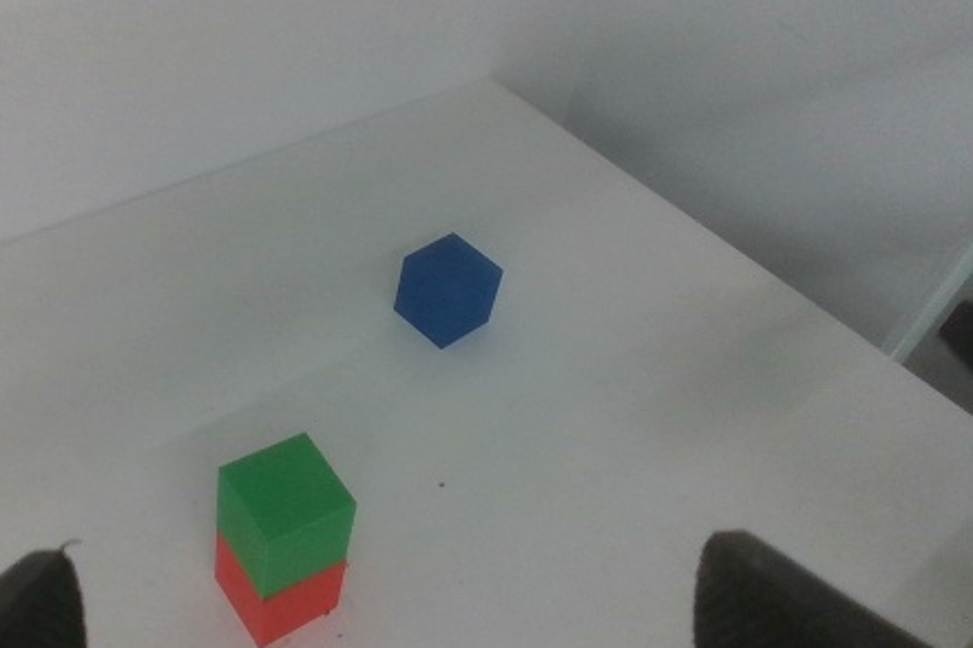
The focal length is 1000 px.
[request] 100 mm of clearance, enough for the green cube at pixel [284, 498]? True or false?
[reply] True
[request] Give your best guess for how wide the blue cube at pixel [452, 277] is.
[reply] 73 mm
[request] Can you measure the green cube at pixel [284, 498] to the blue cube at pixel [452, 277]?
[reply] 251 mm
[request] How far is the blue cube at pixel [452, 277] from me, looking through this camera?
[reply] 670 mm
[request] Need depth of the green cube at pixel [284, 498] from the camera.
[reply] 473 mm
